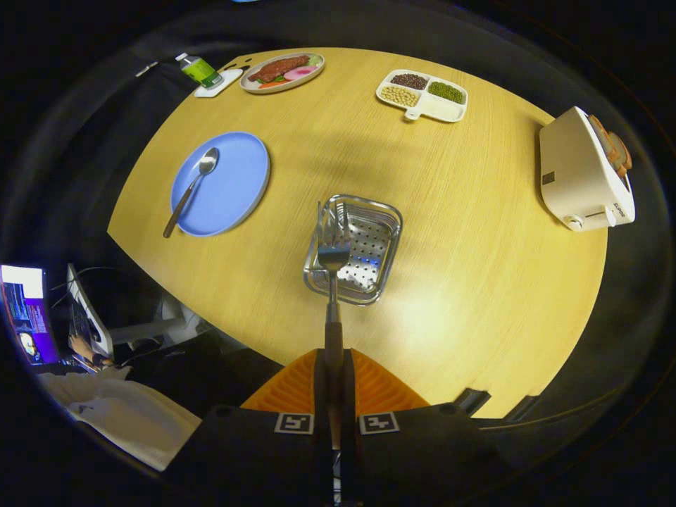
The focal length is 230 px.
Input: Assess if the blue plate located at (232, 179) is at a larger distance from the camera than the spot at pixel (495, 243).
Output: Yep.
Input: Which is nearer to us in this shot, the spot at pixel (479, 241) or the spoon located at (190, 191)? Answer in a sentence.
Output: It looks like the spot at pixel (479, 241) is nearer.
Input: At what distance from the camera does the spot at pixel (278, 96) appear in inches? Tell me briefly.
Output: Roughly 14.2 in.
Input: What's the depth of the spot at pixel (363, 112) in this frame in inches? Answer in a sentence.
Output: It's roughly 12.8 in from the lens.
Input: Along the viewing direction, how far away is the spot at pixel (453, 408) in inches? Tell me briefly.
Output: Depth: 2.4 in.
Input: Estimate, in the real 3D scene, the distance from the spoon located at (190, 191) to the blue plate located at (232, 179). Answer in inches. Answer in a sentence.
Output: The distance is about 3.2 in.
Input: What's the distance from my viewpoint to the spot at pixel (222, 175) in inches? Tell me briefly.
Output: Close to 13.7 in.
Input: does the spot at pixel (203, 189) sit further than 7 in away from the lens
Output: Yep.
